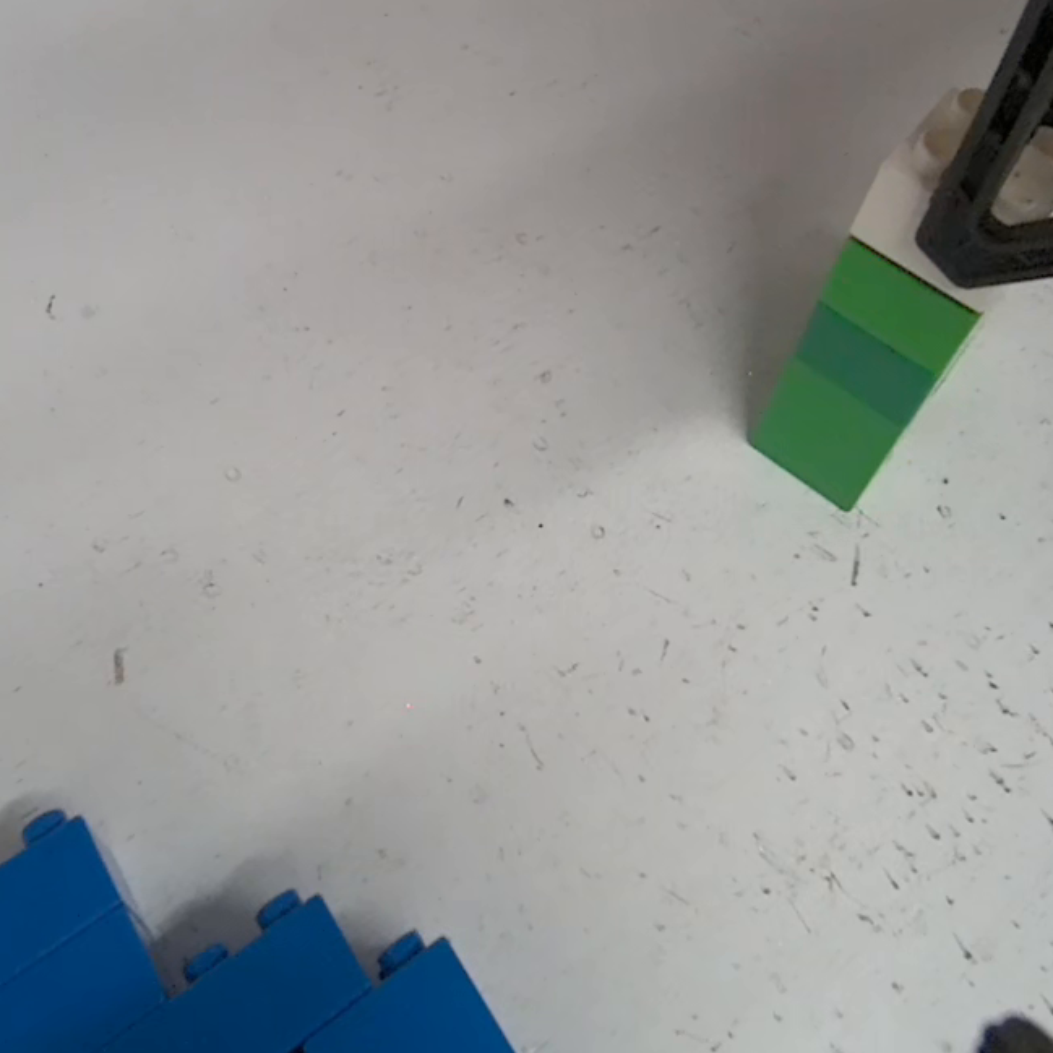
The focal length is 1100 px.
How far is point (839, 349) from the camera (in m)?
0.26
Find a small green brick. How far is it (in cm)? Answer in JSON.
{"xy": [886, 299], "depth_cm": 24.6}
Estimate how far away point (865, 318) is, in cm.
25.4
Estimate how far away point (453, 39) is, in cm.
39.1
